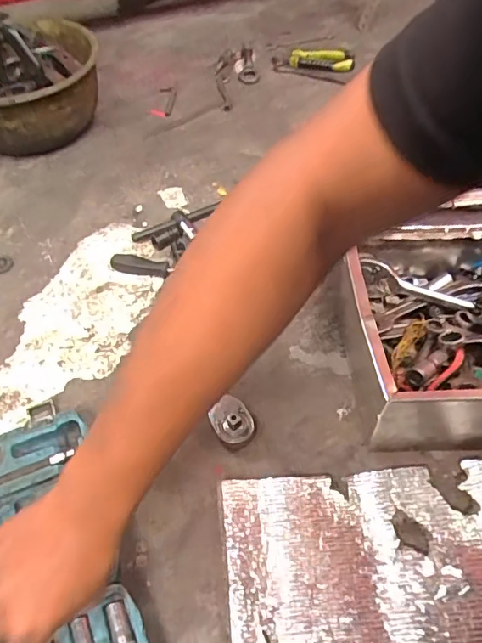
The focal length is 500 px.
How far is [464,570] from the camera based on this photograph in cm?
45.2

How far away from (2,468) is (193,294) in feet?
1.183

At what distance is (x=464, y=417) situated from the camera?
0.485m

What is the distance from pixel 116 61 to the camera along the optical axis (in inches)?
43.33

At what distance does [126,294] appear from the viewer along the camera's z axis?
2.293 ft

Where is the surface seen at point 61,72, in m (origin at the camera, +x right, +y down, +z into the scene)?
(-0.328, -0.452, 0.920)

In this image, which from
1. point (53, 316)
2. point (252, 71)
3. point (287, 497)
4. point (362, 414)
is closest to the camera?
point (287, 497)

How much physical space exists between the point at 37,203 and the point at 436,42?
0.726 meters

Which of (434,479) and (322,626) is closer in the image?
(322,626)

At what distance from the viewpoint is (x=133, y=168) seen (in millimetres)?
882

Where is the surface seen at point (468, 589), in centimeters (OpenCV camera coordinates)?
(20.2, 23.8, 44.1)

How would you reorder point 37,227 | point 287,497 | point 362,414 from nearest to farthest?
point 287,497, point 362,414, point 37,227

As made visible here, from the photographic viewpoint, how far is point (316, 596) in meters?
0.447

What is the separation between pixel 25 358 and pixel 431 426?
0.491 m

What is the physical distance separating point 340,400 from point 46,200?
1.853ft

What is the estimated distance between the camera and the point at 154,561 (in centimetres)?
47.9

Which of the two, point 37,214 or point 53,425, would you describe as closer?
point 53,425

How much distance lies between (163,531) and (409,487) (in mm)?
253

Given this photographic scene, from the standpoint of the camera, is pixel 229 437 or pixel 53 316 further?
pixel 53 316

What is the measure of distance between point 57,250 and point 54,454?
0.351 metres

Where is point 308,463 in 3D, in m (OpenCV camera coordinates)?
(0.074, 0.156, 0.544)

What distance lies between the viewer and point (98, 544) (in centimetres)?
32.8

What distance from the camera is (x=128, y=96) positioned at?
102.5cm
